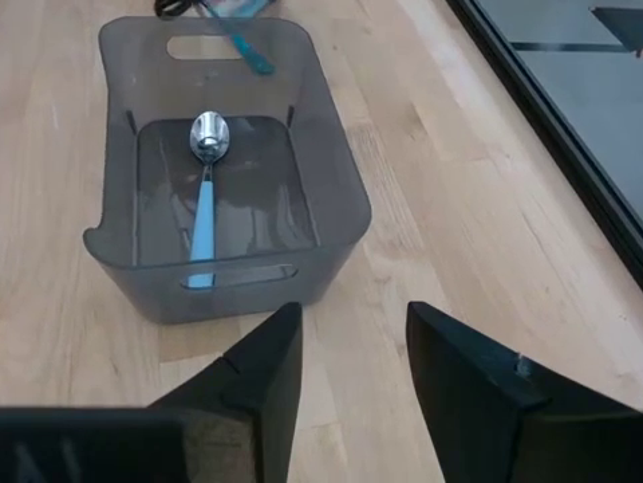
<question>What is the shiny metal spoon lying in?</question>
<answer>The spoon is lying in a translucent grey plastic bin.</answer>
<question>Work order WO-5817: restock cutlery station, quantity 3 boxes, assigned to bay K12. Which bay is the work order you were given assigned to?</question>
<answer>The work order is assigned to bay K12.</answer>
<question>Compare point (165,362) with the blue handle seen at (204,189): which one is closer to the camera?</question>
<answer>point (165,362)</answer>
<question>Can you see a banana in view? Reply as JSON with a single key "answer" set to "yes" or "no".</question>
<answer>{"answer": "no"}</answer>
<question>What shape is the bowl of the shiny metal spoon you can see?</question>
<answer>The bowl of the spoon is oval.</answer>
